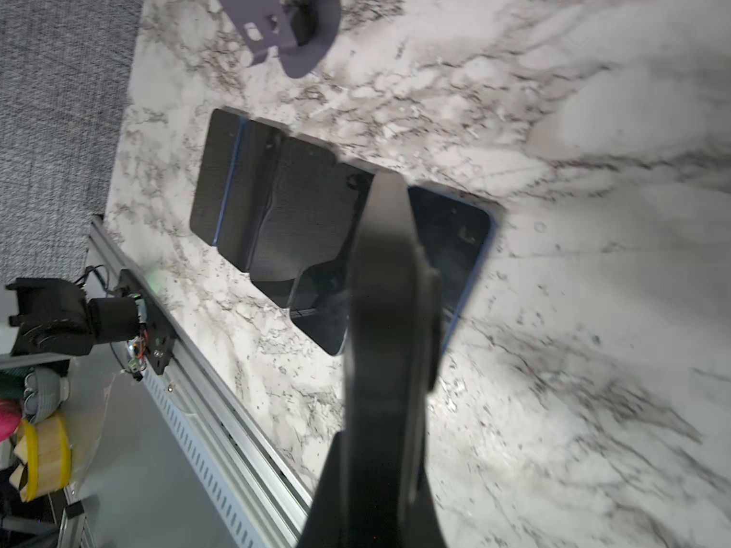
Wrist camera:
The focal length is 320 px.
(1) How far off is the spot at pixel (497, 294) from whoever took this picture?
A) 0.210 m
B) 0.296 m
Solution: A
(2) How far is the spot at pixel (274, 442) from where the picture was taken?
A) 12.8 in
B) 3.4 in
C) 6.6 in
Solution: A
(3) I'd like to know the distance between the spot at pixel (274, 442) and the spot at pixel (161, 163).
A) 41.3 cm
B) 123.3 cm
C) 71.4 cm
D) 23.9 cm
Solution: A
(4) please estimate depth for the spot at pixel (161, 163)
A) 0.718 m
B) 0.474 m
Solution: B
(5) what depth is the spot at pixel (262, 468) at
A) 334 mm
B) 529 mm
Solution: A
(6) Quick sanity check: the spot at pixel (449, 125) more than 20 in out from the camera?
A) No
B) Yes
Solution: A
